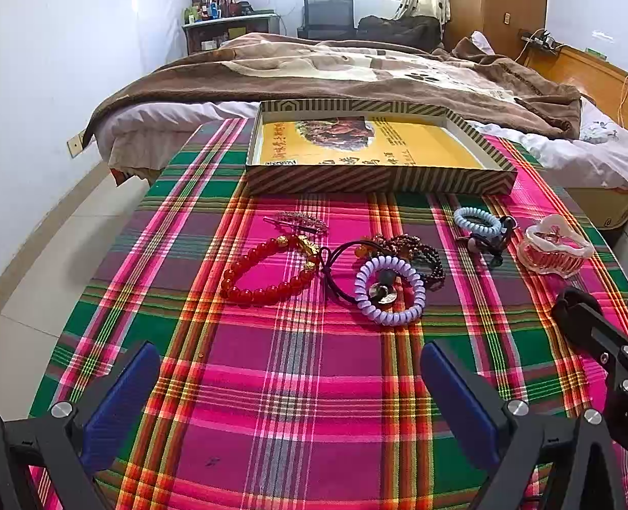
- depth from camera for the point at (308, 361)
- Approx. 18.9 cm
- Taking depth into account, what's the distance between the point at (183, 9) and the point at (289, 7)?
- Approx. 92.1 cm
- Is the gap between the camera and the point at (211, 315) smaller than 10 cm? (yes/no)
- No
